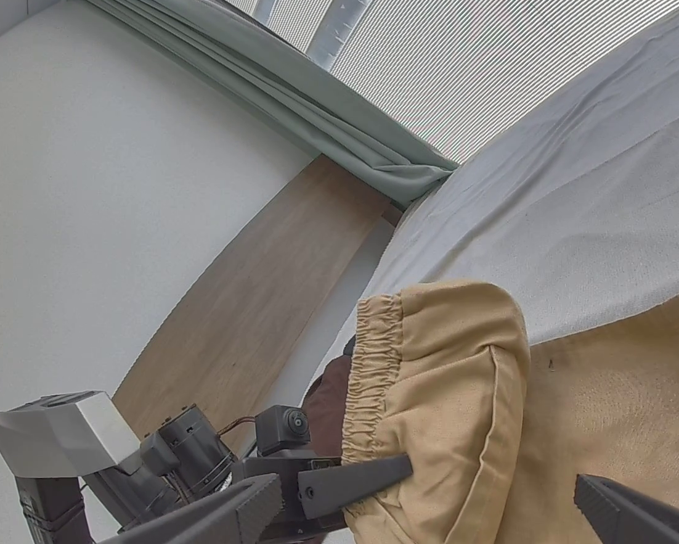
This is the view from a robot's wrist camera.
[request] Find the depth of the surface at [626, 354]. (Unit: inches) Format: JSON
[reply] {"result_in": 6.5}
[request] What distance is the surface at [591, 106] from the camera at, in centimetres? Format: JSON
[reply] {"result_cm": 50.2}
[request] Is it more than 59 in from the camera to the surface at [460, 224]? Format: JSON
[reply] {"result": false}
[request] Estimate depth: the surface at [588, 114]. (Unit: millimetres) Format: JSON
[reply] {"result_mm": 491}
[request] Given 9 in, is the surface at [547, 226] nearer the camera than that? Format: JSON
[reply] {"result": false}
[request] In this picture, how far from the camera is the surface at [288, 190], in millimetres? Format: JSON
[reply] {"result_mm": 1317}
